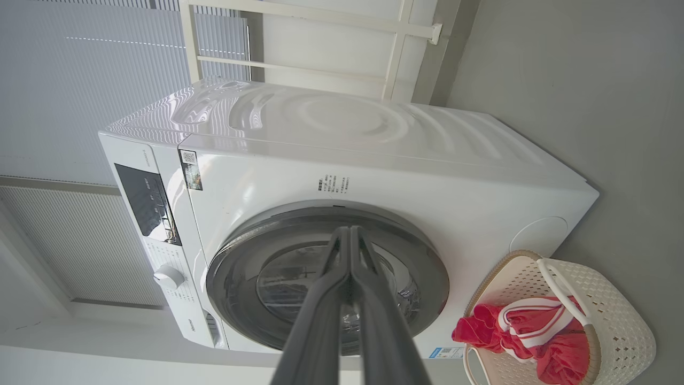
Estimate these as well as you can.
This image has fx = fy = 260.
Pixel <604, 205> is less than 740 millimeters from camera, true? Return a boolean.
True
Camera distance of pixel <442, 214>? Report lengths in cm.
Around 42 centimeters
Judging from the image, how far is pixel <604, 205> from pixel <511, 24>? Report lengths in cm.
Around 60 centimeters
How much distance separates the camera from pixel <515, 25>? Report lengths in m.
Around 0.70 meters
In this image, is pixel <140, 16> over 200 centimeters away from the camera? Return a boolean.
False
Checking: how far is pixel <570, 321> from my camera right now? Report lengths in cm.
Around 41 centimeters
